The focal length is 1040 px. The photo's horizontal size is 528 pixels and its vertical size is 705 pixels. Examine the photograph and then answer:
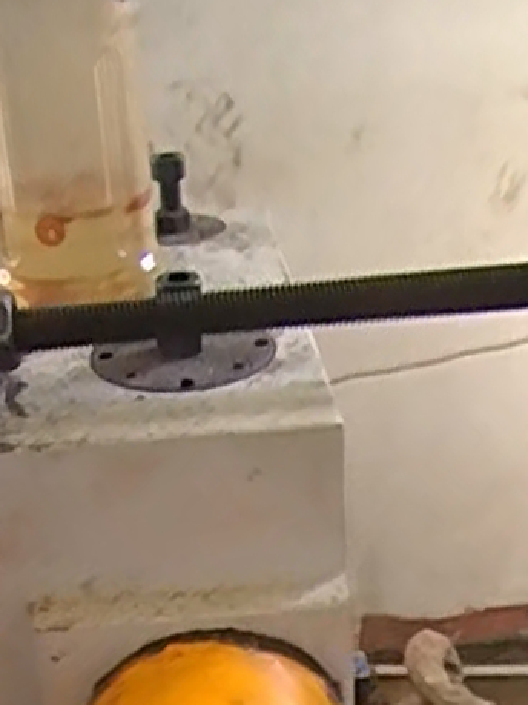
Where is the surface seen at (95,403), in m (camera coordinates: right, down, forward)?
(-0.080, 0.024, 0.487)

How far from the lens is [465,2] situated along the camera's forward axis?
1.619 m

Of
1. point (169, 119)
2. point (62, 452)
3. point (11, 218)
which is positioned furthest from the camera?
point (169, 119)

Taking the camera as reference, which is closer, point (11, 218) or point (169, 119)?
point (11, 218)

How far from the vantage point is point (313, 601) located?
1.581 ft

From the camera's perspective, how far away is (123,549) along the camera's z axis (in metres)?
0.482

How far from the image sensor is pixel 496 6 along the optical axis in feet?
5.313

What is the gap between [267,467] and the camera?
46.9 centimetres

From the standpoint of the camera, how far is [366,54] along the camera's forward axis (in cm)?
162.5

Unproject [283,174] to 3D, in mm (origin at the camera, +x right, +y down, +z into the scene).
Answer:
(29, -280, 1665)

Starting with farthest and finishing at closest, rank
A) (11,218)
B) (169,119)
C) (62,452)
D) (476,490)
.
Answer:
1. (476,490)
2. (169,119)
3. (11,218)
4. (62,452)

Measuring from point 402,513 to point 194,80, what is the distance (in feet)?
3.099

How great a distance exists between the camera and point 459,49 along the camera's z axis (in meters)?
1.630

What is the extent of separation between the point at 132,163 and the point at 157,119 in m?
1.018

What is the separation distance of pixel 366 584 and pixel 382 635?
10.6 cm

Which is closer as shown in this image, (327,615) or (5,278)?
(327,615)

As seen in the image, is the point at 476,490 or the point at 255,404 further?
the point at 476,490

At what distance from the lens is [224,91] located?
1.599 meters

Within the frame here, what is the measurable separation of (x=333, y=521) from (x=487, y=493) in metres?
1.593

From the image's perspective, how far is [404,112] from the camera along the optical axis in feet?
5.423

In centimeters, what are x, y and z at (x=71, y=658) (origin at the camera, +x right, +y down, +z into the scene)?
(-9.0, 14.4, 47.5)

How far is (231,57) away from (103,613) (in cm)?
123.5

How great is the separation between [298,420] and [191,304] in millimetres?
79
